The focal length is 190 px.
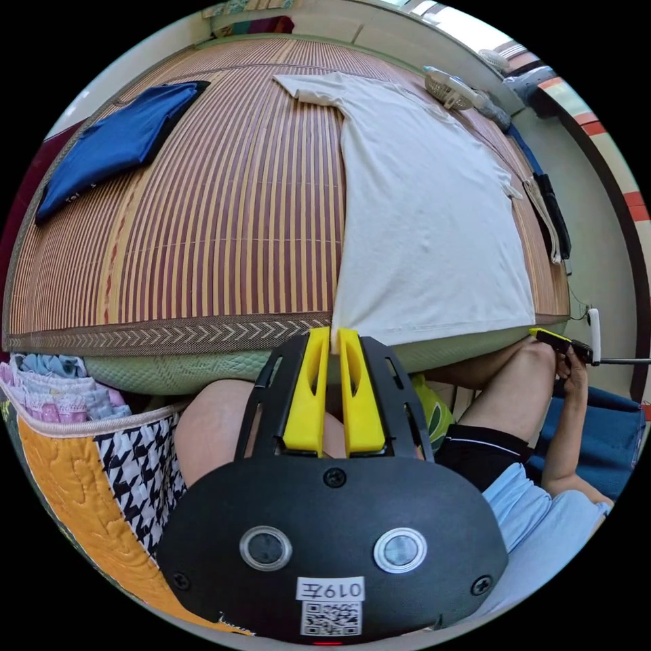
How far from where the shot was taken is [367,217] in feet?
0.997

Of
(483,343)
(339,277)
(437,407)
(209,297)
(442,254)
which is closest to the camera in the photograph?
(209,297)

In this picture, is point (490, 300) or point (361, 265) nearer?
point (361, 265)

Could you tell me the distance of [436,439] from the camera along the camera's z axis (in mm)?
629

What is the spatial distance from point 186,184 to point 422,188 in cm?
48.9

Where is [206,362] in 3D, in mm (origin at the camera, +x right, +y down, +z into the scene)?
(-184, 47, 253)

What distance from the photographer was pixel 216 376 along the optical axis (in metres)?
0.267

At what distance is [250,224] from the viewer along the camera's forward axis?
257 millimetres

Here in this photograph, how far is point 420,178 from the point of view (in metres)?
0.339

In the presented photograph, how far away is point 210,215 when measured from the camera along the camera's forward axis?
23.5cm

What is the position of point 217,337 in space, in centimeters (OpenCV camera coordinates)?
(-16.0, 0.9, 24.9)

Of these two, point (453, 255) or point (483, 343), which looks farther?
point (483, 343)

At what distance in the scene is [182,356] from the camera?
0.237 metres

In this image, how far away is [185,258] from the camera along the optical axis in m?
0.229

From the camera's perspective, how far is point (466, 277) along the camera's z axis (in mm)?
396

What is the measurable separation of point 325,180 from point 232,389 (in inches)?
15.14

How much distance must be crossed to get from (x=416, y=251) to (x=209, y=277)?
37.2cm

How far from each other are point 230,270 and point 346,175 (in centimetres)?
27.0

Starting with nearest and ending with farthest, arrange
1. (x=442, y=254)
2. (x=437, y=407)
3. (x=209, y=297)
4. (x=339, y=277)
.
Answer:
(x=209, y=297) → (x=339, y=277) → (x=442, y=254) → (x=437, y=407)

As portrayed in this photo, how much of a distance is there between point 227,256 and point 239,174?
15.7cm

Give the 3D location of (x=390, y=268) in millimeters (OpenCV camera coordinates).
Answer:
(111, -113, 326)

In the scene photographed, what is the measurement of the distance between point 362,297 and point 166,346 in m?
0.317

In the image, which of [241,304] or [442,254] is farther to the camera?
[442,254]
